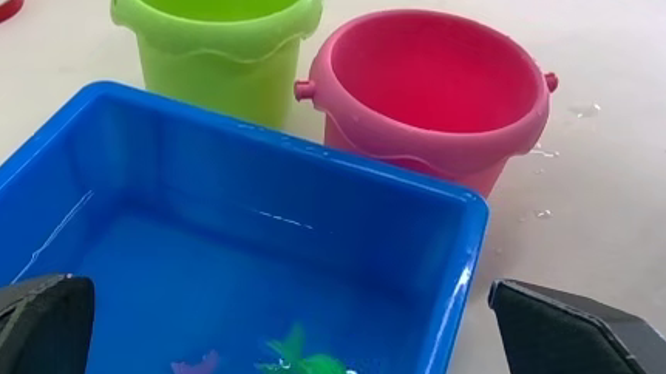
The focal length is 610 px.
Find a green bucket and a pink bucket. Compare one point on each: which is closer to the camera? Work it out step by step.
Green bucket: at (221, 8), depth ≈ 36.8 cm
Pink bucket: at (430, 93), depth ≈ 33.4 cm
Depths: 33.4 < 36.8
Answer: pink bucket
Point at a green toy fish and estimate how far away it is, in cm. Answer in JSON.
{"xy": [320, 368], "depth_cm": 26.1}
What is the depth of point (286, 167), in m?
0.269
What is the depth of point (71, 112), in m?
0.266
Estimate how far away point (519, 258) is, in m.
0.330
